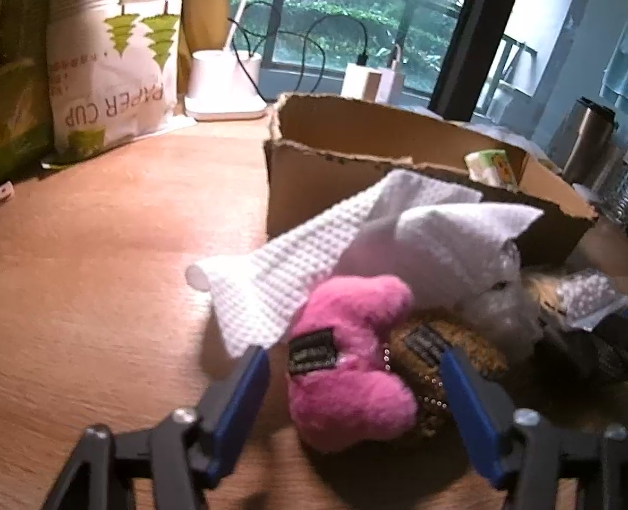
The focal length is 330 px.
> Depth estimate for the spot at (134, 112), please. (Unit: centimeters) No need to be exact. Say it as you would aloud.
Twenty-seven centimetres.
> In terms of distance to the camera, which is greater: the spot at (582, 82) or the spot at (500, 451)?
The spot at (582, 82).
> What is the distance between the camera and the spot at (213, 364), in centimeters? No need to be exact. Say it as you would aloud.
Fourteen centimetres.
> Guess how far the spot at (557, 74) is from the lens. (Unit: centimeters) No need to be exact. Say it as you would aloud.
One hundred fifty-two centimetres.
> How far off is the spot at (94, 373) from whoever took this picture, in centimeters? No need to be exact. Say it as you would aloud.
Twelve centimetres.
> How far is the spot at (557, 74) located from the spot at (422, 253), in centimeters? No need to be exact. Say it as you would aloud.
Two hundred forty-six centimetres.
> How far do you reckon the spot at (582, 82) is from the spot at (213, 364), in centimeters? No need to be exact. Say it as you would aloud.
Two hundred fifty-one centimetres.
